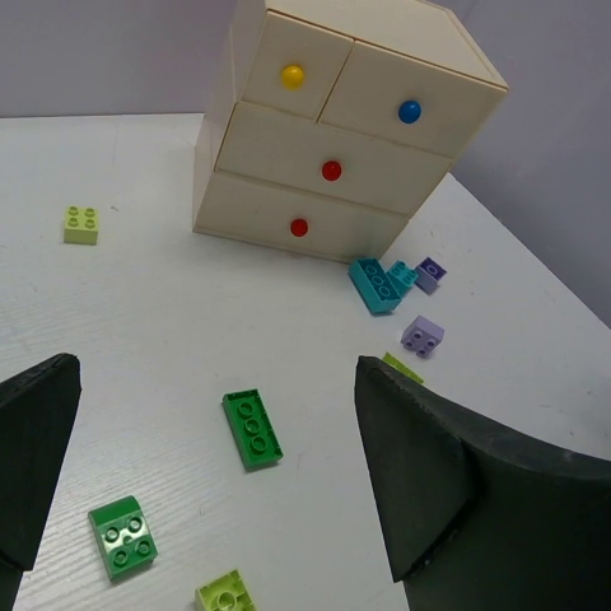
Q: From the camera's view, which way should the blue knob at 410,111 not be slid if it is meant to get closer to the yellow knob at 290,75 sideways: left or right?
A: right
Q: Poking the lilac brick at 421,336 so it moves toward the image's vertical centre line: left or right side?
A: right
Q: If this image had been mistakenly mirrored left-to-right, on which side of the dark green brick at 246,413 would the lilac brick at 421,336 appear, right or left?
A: left
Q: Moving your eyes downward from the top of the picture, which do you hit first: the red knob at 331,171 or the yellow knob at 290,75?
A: the yellow knob
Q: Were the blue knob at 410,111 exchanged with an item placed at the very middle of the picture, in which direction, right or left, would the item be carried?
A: right
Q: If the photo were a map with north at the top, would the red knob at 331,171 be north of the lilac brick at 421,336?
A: yes
